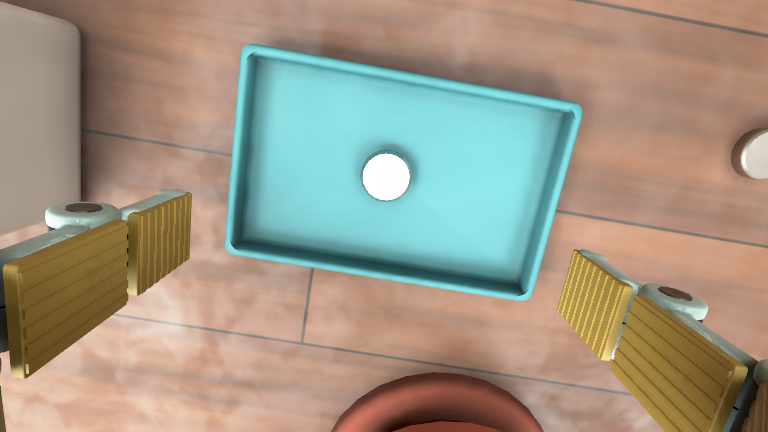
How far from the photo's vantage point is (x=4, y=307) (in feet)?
0.371

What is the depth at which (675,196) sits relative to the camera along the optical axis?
30.9 cm

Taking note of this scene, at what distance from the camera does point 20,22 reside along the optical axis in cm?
23.2

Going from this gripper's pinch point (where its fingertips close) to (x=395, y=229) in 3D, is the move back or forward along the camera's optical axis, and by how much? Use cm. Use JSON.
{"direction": "forward", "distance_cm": 10.9}

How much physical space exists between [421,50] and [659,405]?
0.236 m

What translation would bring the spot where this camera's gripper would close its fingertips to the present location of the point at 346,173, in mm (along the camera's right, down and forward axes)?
(-25, -47, 100)

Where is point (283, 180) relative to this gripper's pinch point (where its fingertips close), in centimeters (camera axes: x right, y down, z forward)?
(-7.0, -4.3, 10.1)

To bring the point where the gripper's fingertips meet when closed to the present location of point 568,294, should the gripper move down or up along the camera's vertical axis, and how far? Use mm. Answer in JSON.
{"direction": "down", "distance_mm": 19}

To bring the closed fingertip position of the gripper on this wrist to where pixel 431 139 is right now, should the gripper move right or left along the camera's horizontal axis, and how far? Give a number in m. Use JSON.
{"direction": "right", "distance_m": 0.034}

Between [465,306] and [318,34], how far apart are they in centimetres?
22.5

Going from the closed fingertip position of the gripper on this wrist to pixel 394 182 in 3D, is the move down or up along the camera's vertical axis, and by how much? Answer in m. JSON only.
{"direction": "up", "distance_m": 0.040}

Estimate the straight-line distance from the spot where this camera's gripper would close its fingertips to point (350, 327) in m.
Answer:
0.155

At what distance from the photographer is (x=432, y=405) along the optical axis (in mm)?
324

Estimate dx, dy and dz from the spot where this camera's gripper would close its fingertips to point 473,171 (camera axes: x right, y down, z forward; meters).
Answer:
(0.064, -0.049, 0.099)

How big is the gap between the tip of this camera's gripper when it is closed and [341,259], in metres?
0.112

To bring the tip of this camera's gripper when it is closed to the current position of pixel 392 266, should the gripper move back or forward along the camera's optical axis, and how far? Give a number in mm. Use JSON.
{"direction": "forward", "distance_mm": 111}

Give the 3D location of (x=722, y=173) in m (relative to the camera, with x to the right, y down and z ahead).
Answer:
(0.244, -0.031, 0.305)

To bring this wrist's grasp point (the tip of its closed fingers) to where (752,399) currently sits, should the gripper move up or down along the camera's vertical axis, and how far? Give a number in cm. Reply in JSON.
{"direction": "down", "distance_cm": 3.1}

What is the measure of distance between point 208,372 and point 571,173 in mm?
322

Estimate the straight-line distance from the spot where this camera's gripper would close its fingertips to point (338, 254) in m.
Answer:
0.118
